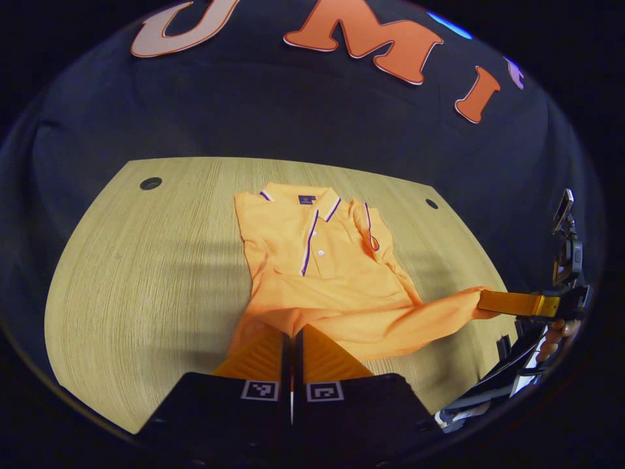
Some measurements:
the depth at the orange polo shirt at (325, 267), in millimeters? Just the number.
324

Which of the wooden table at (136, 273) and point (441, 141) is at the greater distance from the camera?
point (441, 141)

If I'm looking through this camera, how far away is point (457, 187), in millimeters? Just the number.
776

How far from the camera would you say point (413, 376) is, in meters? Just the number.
0.22

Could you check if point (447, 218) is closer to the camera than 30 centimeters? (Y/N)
N

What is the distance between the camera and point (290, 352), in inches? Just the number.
4

